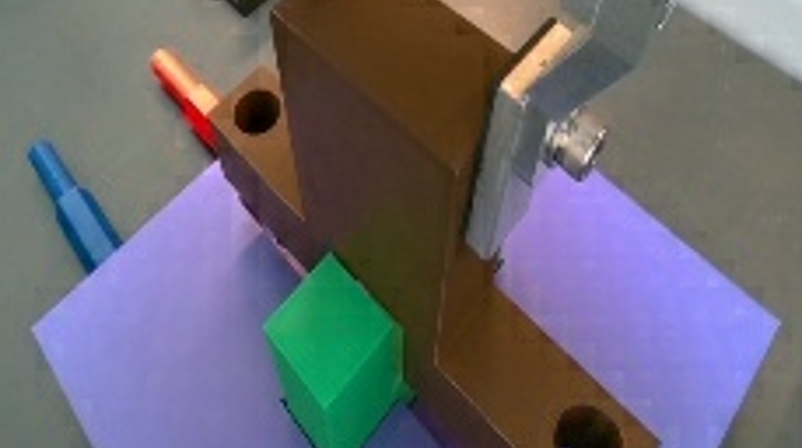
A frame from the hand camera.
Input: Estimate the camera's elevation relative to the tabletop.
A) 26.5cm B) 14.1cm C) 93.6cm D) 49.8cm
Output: A) 26.5cm
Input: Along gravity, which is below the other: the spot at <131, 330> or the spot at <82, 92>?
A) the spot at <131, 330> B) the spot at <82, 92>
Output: B) the spot at <82, 92>
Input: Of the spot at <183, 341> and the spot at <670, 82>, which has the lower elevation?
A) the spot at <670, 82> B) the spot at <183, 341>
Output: A) the spot at <670, 82>
